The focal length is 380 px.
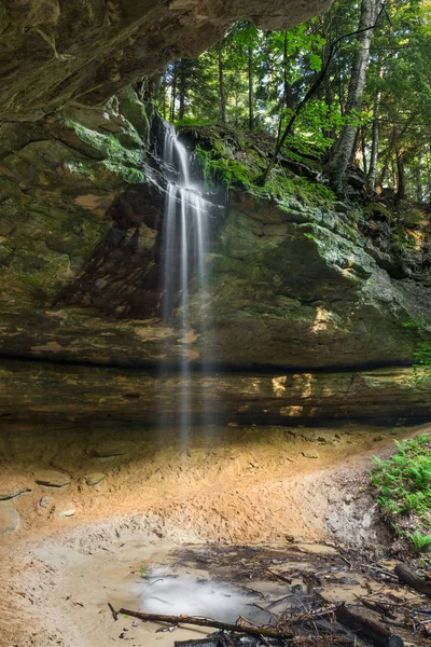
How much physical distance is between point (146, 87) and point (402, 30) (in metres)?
11.8

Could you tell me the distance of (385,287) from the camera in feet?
31.0

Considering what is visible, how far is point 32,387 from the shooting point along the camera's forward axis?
8320mm

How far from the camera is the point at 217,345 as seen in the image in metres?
8.91

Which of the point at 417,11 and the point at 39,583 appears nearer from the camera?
the point at 39,583

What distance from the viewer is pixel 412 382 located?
390 inches

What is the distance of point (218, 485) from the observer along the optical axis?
8.97 m

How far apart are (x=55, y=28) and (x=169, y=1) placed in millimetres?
993

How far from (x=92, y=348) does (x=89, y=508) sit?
342 centimetres

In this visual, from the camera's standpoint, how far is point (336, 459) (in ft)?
31.2

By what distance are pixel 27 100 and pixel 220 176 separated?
14.7 ft

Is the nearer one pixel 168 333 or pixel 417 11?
pixel 168 333

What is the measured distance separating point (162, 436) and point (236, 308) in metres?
4.17

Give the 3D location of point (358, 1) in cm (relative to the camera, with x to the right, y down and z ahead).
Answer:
(509, -1147, 1351)

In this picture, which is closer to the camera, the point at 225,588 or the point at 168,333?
the point at 225,588

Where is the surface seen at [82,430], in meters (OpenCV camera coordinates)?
(-3.40, 2.74, 9.67)

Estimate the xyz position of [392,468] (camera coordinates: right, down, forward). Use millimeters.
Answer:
(3662, 2994, 7828)

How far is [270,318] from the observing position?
8.57m

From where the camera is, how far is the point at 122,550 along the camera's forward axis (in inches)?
261

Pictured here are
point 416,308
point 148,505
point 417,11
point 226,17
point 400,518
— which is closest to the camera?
point 226,17

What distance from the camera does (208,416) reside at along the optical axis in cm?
1034

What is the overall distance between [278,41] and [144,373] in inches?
280

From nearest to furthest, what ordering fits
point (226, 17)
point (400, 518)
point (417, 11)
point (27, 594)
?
point (226, 17), point (27, 594), point (400, 518), point (417, 11)
